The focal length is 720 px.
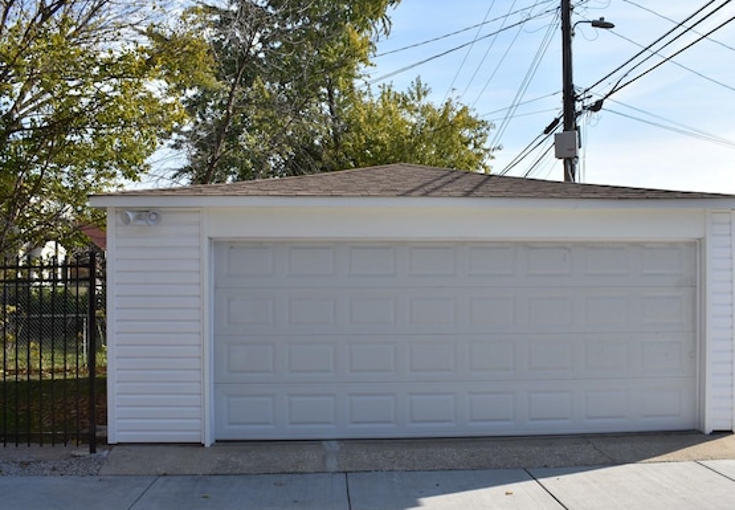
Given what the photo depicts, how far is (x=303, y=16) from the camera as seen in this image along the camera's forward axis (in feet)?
69.1

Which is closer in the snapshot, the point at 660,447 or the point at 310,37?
the point at 660,447

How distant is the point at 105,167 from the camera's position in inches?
475

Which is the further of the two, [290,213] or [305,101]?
[305,101]

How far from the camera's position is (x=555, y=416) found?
307 inches

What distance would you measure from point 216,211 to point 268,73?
1388cm

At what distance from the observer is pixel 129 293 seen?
24.1ft

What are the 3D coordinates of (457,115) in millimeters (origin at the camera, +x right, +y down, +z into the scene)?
(3035, -4694, 24455)

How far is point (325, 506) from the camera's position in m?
5.80

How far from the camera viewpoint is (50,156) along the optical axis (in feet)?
38.3

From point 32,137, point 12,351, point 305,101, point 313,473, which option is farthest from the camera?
point 305,101

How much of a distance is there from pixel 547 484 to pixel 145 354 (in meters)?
4.13

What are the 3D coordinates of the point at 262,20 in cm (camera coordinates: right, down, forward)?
(-267, -598, 1839)

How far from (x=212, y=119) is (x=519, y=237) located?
1323cm

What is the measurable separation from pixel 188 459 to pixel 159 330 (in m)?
1.34

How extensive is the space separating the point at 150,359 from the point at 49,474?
4.68 ft

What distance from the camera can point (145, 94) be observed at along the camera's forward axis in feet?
39.4

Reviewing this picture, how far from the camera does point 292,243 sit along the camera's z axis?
7.59m

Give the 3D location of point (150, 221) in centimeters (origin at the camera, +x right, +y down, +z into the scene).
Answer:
(-222, -34, 729)

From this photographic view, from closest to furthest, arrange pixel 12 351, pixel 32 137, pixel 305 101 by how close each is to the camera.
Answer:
pixel 32 137
pixel 12 351
pixel 305 101

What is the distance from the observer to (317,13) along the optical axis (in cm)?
2224

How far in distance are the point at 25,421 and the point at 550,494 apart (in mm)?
6060

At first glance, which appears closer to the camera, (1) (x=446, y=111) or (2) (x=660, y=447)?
(2) (x=660, y=447)
